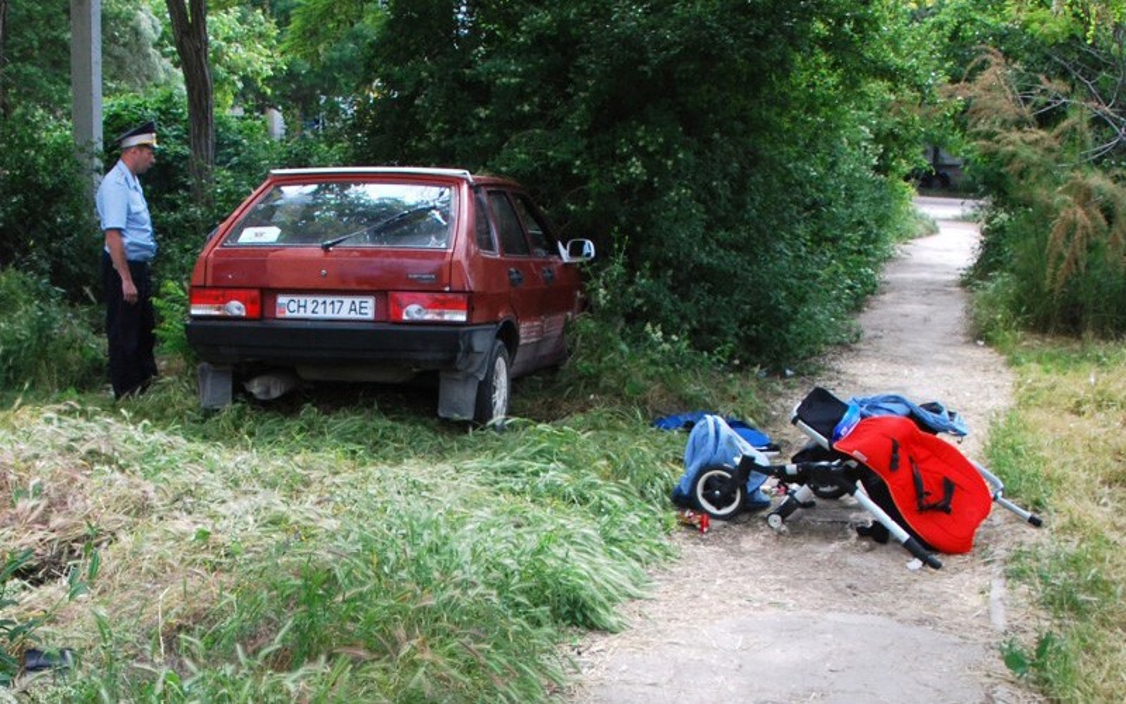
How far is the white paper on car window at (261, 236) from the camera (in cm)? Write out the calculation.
Endpoints: (239, 234), (280, 234)
Real size ≈ 24.9 cm
Size in pixels = 280 − 239 = 41 px
Focal length ≈ 1290 px
Depth = focal length × real size / size in pixels = 1290 × 24.9 / 41 = 783.4 cm
